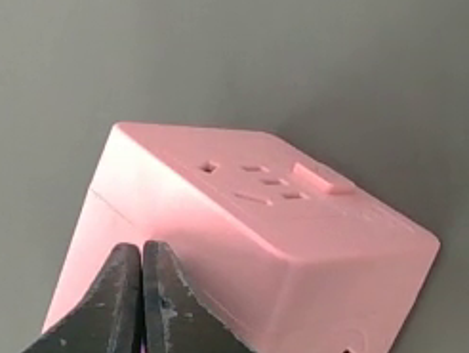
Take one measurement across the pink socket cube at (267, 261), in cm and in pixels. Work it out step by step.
True span ≈ 7.8 cm
Edge pixels: (82, 210), (413, 302)
Span in the image = √((413 - 82)² + (302 - 210)²) = 344 px
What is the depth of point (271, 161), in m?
0.179
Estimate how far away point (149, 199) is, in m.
0.156
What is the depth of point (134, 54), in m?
0.253
